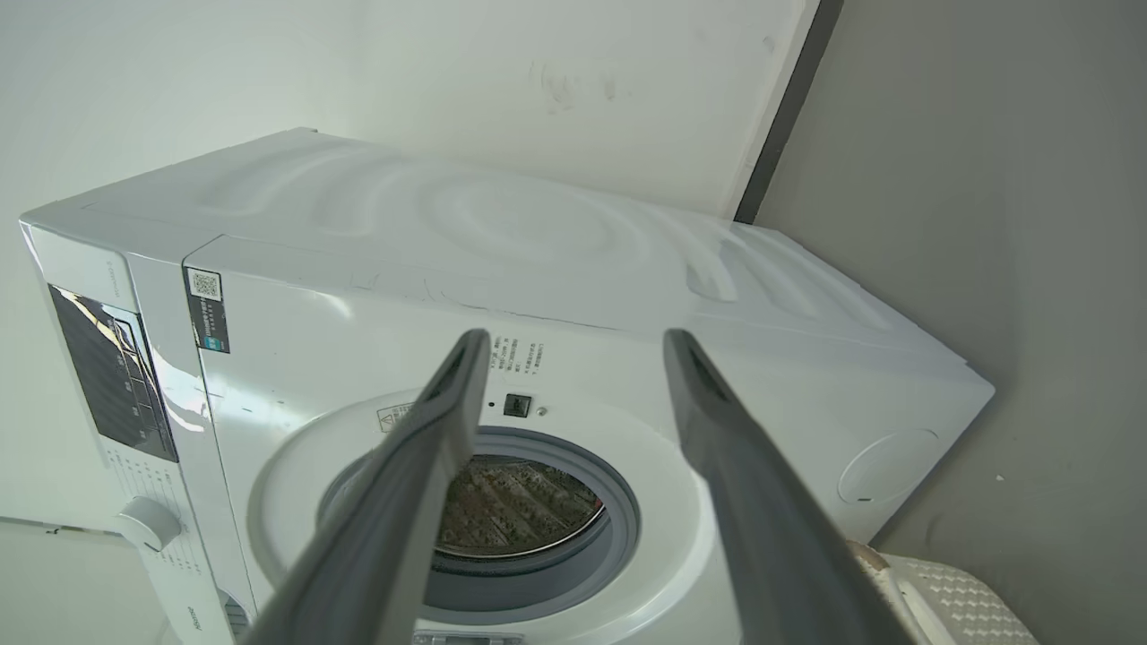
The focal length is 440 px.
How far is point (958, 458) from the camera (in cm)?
47.0
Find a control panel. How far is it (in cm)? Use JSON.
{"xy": [116, 375], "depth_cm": 34.3}
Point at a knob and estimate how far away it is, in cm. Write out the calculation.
Pixel: (148, 525)
Edge pixels: (125, 504), (171, 542)
Size in the image = √((171 - 125)² + (542 - 504)²) = 60 px
Physical size ≈ 5.6 cm
Distance from the camera = focal length · physical size / size in the image = 440 · 5.6 / 60 = 41.1 cm
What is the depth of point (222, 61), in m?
0.769
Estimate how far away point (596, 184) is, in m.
0.915
